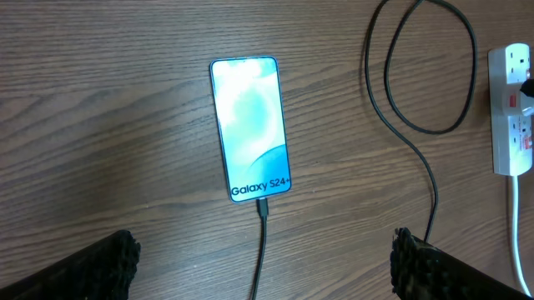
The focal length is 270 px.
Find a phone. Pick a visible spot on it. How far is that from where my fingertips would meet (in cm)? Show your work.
Where the fingertips would meet: pixel (264, 246), depth ≈ 9.5 cm
Phone: pixel (245, 80), depth ≈ 29.7 cm
Ahead = object depth - fingertip depth = 29.7 - 9.5 = 20.2 cm
Right of the fingertips ≈ -2.3 cm
Down from the fingertips ≈ -11.1 cm
Total distance = √(ahead² + right² + down²) = √(20.2² + (-2.3)² + (-11.1)²) = 23.2 cm
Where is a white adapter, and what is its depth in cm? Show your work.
Pixel: (509, 58)
Edge pixels: (509, 45), (515, 175)
Apparent size = √((515 - 509)² + (175 - 45)²) = 130 px
Physical size ≈ 20.5 cm
Distance = focal length × physical size / apparent size = 270 × 20.5 / 130 = 42.6 cm
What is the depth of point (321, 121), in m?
0.341
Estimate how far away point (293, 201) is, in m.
0.339
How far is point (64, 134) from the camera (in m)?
0.255
